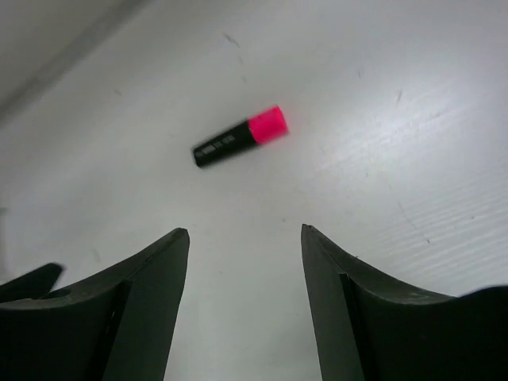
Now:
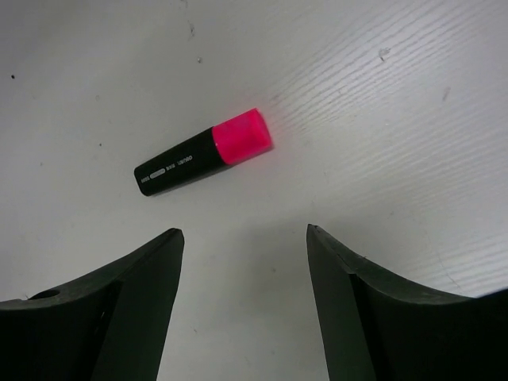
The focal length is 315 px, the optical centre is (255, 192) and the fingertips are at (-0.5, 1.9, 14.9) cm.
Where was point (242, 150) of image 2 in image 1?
[268, 134]
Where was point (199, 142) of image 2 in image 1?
[239, 128]
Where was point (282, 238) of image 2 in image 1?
[292, 196]
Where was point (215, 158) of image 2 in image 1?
[249, 139]
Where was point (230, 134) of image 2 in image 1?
[260, 123]
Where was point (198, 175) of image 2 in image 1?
[236, 151]
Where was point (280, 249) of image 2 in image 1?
[290, 204]
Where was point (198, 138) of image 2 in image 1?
[238, 126]
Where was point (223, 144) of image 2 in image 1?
[255, 129]
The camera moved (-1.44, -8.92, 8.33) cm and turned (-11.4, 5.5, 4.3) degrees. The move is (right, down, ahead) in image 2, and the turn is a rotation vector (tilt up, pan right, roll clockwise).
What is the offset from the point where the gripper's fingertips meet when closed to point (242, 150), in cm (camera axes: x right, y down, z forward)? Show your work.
In image 1: (268, 134)
Lens distortion: small
With the camera's turn undone = (268, 134) rotated by (11.4, -5.5, -4.3) degrees = (230, 66)
Parallax in y = 66 - 150 = -84 px
Pixels from centre = 66 - 192 = -126 px
Depth = (focal length · move down - pixels from centre · move ahead) / parallax = (315 · (-8.92) - (-126) · 8.33) / (-84) = (-2809.8 - (-1049.58)) / (-84) = -1760.22 / (-84) = 21.0 cm
Right of the camera = (x - centre x) · depth / focal length = (242 - 255) · 21.0 / 315 = -0.9 cm
Down from the camera = (y - centre y) · depth / focal length = (150 - 192) · 21.0 / 315 = -2.8 cm
From the fingertips = (right, down, depth) - fingertips = (-0.9, -2.8, 21.0) - (-0.5, 1.9, 14.9) = (-0.4, -4.7, 6.1) cm
Is that point where the fingertips would close? no
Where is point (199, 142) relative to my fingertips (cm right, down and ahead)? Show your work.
In image 1: (239, 128)
Lens distortion: small
With the camera's turn undone = (239, 128) rotated by (11.4, -5.5, -4.3) degrees = (199, 61)
Parallax in y = 61 - 142 = -81 px
Pixels from centre = 61 - 192 = -131 px
Depth = (focal length · move down - pixels from centre · move ahead) / parallax = (315 · (-8.92) - (-131) · 8.33) / (-81) = (-2809.8 - (-1091.23)) / (-81) = -1718.57 / (-81) = 21.2 cm
Right of the camera = (x - centre x) · depth / focal length = (199 - 255) · 21.2 / 315 = -3.8 cm
Down from the camera = (y - centre y) · depth / focal length = (142 - 192) · 21.2 / 315 = -3.4 cm
From the fingertips = (right, down, depth) - fingertips = (-3.8, -3.4, 21.2) - (-0.5, 1.9, 14.9) = (-3.3, -5.3, 6.3) cm
Is that point where the fingertips would close? no
